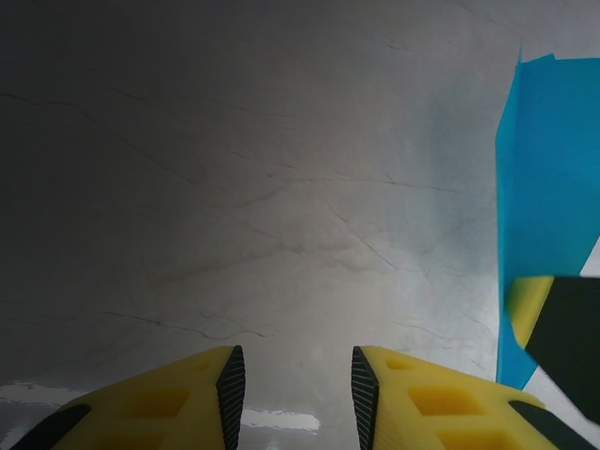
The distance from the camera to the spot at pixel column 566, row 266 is 18 centimetres.
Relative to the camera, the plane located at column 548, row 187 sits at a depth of 18 centimetres.
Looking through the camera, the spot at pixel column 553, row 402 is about 27 centimetres away.
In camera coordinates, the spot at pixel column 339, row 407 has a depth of 21 centimetres.
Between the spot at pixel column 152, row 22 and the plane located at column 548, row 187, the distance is 21 centimetres.
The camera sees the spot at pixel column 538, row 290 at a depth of 16 centimetres.
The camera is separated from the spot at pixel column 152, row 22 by 17 centimetres.
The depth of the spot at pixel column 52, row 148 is 15 centimetres.
